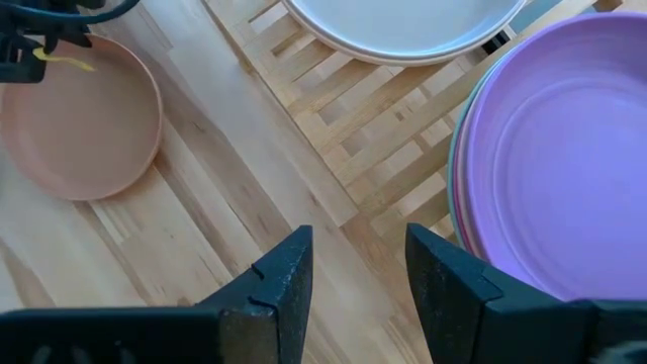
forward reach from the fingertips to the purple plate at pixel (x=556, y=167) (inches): 3.2
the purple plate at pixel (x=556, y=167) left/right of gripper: right
